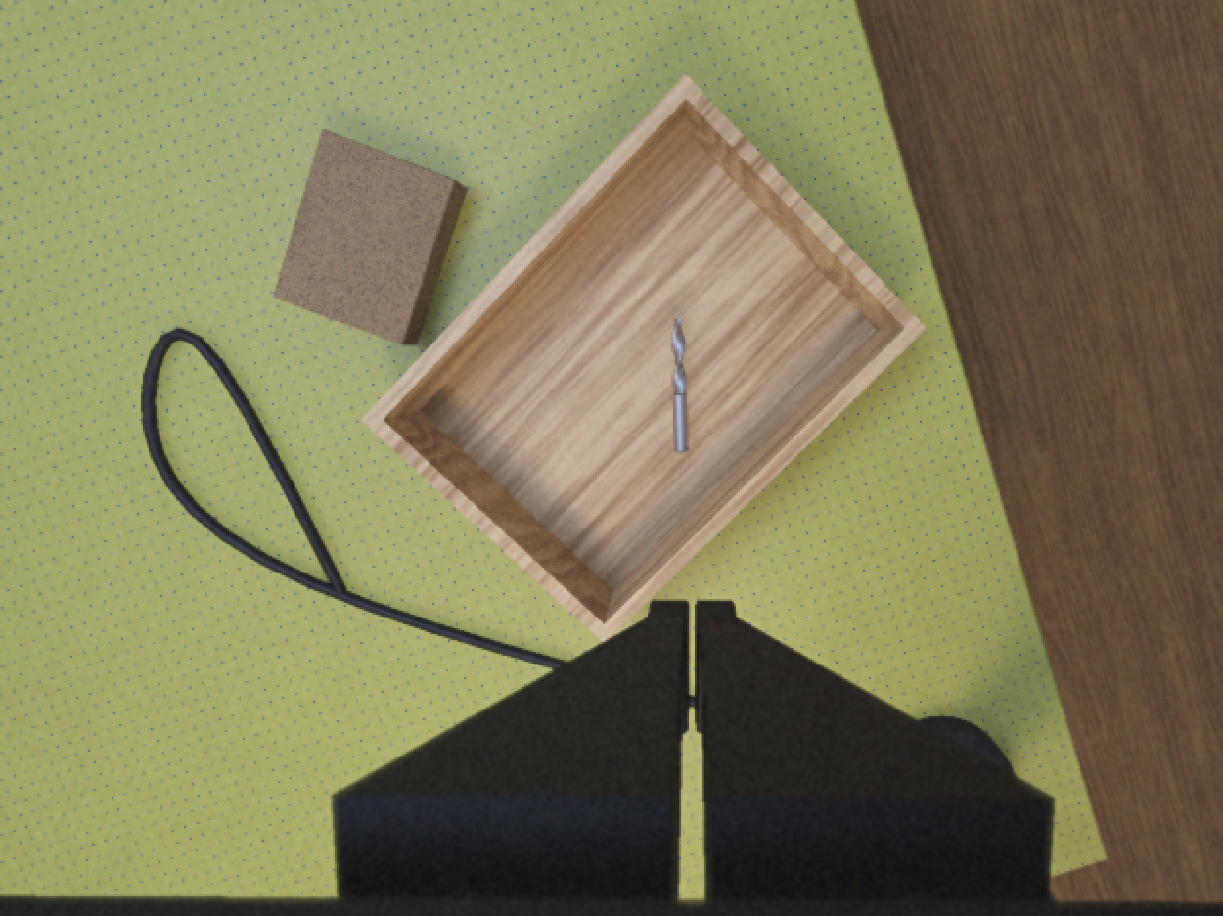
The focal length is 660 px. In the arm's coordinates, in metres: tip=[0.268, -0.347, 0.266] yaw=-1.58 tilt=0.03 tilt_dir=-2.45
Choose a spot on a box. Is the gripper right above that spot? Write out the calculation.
Box: at (368, 239)
Going straight down, the gripper lands at: (684, 443)
Gap right in the picture ≈ -0.173 m
Gap up in the picture ≈ 0.115 m
Picture right, in the arm's axes = (cos(yaw), sin(yaw)) = (cos(-1.58), sin(-1.58)) = (-0.009, -1.000)
Picture up, in the arm's axes = (-sin(yaw), cos(yaw)) = (1.000, -0.009)
Move = gap right · picture right + gap up · picture up = -0.173 · (-0.009, -1.000) + 0.115 · (1.000, -0.009) = (0.117, 0.172) m
Goal = tip + move = (0.268, -0.347) + (0.117, 0.172) = (0.385, -0.175) m
Length of the move = √(0.117² + 0.172²) = 0.208 m
Lined up (within 0.02 m)? 0.208 ≥ 0.02, so no
